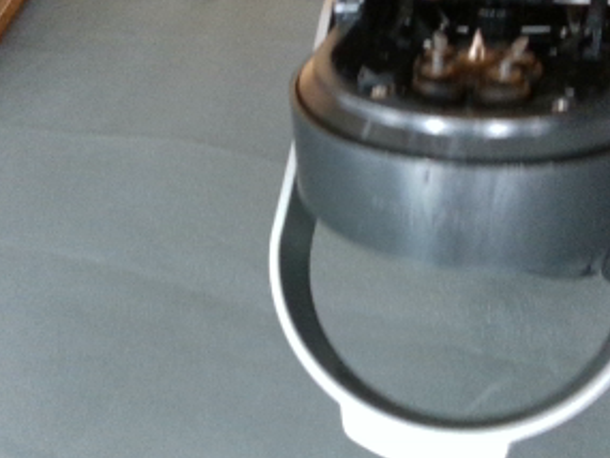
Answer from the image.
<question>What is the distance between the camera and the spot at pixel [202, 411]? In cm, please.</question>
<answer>About 45 centimetres</answer>
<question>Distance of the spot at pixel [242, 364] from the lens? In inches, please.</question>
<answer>About 18 inches</answer>
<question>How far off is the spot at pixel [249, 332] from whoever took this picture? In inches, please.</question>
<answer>About 19 inches</answer>
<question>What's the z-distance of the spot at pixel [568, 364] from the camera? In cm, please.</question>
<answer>About 41 centimetres</answer>
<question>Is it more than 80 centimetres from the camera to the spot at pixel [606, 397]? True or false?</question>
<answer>False</answer>
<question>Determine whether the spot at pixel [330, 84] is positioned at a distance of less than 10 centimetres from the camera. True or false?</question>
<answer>False</answer>
